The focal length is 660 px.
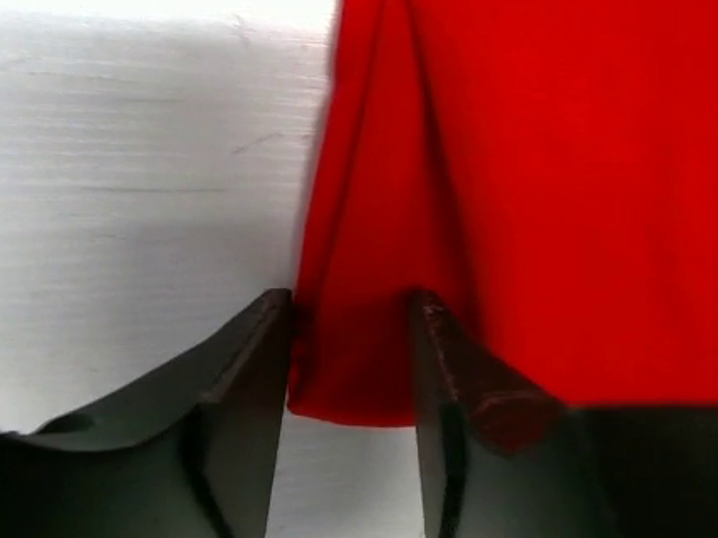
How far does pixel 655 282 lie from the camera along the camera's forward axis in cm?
15.9

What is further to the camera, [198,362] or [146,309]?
[146,309]

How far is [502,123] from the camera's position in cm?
13.8

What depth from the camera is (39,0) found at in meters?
0.120

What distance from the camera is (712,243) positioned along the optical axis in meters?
0.159

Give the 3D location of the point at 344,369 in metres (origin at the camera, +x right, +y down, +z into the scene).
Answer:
(-0.003, 0.023, 0.154)

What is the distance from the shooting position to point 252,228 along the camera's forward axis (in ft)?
0.475

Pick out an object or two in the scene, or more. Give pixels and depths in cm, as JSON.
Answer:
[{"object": "t-shirt", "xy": [655, 121], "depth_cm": 14.6}]

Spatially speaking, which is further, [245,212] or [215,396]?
[245,212]

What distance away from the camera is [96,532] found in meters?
0.066

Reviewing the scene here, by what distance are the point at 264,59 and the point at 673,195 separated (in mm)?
99

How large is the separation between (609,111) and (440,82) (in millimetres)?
41

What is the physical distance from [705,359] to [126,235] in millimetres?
145

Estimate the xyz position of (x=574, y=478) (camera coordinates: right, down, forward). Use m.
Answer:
(0.015, 0.014, 0.046)

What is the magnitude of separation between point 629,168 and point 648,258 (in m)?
0.023

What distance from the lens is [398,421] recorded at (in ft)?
0.533

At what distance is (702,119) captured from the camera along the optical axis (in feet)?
0.489

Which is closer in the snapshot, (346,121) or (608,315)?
(346,121)
